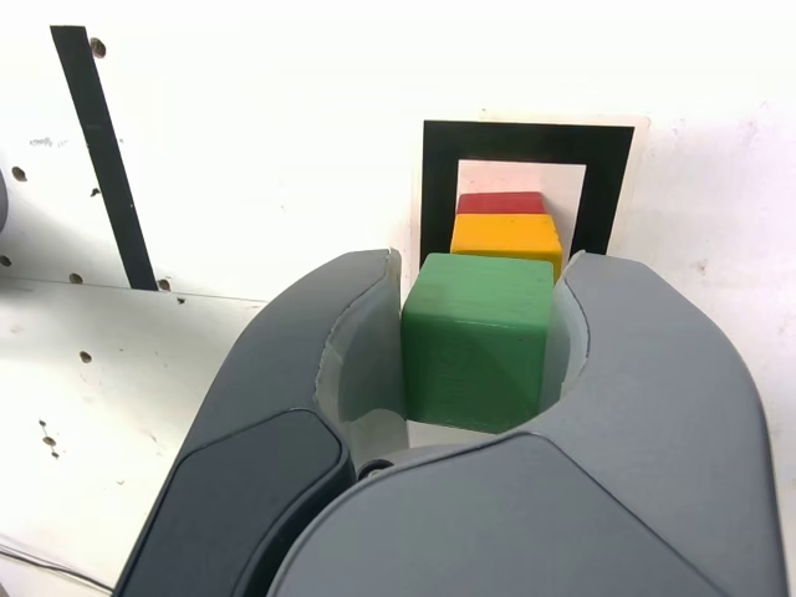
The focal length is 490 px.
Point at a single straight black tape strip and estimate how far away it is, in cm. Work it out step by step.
Pixel: (105, 156)
Edge pixels: (68, 27), (148, 288)
Span in the image = √((148 - 68)² + (288 - 27)²) = 273 px
True span ≈ 14.8 cm
Distance = focal length · true span / span in the image = 490 · 14.8 / 273 = 26.6 cm
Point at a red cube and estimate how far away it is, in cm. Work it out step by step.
Pixel: (500, 203)
Edge pixels: (458, 203), (543, 202)
Span in the image = √((543 - 458)² + (203 - 202)²) = 85 px
True span ≈ 4.1 cm
Distance = focal length · true span / span in the image = 490 · 4.1 / 85 = 23.6 cm
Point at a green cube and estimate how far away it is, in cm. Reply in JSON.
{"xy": [476, 338], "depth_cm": 12.1}
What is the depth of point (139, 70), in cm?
24.6
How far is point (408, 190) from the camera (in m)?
0.253
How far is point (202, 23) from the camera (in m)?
0.231
